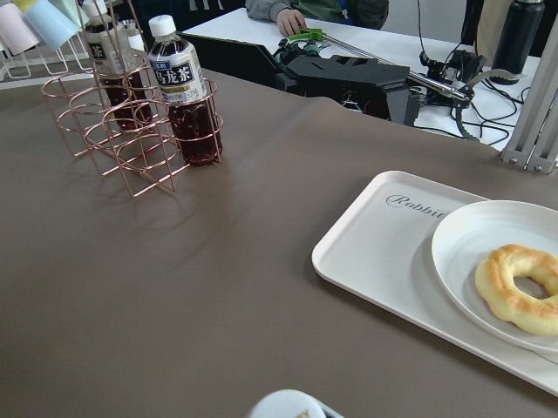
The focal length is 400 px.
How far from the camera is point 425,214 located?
519 millimetres

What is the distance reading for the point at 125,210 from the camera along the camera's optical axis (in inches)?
22.22

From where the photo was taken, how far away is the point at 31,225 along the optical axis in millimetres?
550

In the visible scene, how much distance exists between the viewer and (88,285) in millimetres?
468

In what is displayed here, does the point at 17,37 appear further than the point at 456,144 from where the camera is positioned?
Yes

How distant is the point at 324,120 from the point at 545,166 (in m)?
0.343

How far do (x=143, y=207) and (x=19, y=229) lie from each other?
166 millimetres

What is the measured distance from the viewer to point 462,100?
0.816 metres

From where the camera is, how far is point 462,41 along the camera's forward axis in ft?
4.866

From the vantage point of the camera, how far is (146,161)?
2.143 ft

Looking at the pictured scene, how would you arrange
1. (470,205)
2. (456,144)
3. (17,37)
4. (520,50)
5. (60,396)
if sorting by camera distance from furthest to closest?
(520,50), (17,37), (456,144), (470,205), (60,396)

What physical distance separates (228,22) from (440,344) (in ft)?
4.630

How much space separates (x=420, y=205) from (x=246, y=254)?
23.8 cm

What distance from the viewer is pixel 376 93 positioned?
2.512ft

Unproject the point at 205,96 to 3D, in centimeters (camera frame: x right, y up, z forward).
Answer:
(-10.5, 15.7, 56.8)

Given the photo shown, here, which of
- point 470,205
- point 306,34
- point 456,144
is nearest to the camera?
point 470,205

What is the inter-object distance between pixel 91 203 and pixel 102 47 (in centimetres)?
23.7

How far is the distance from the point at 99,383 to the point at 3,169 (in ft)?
1.513

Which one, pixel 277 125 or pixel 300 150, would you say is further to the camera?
pixel 277 125

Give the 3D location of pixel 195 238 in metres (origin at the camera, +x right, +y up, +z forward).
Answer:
(-0.108, -0.039, 0.515)

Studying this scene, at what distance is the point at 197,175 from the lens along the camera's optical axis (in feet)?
2.021

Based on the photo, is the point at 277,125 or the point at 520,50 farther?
the point at 520,50

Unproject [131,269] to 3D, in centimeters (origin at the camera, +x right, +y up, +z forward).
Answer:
(-17.8, -7.4, 48.2)
